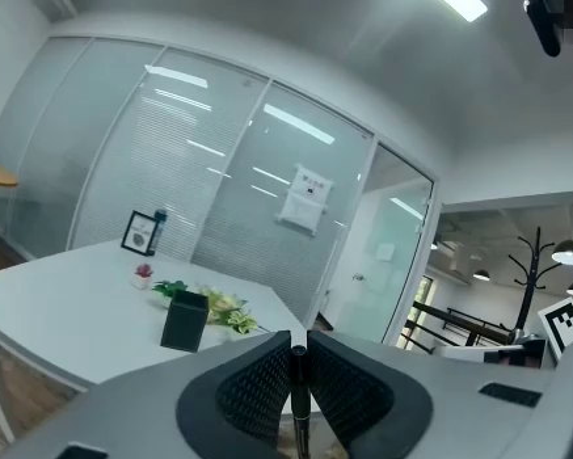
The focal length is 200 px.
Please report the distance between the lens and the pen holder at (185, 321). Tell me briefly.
Roughly 1.3 ft from the viewpoint.
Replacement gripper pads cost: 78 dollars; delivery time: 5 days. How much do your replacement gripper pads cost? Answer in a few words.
78 dollars
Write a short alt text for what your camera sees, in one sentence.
A tilted wide-angle view of a white table with a few small items, seen past a gripper's dark fingers.
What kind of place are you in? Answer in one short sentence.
I am in an indoor, office-like room with glass partition walls.
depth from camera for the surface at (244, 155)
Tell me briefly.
Depth: 5.0 ft.
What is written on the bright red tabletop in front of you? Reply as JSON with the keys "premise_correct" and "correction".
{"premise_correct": false, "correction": "The tabletop is white, not bright red, and no writing can be seen on it."}
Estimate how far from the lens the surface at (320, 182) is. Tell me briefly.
Around 5.3 ft.
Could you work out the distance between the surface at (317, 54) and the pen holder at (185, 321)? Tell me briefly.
roughly 8.0 ft
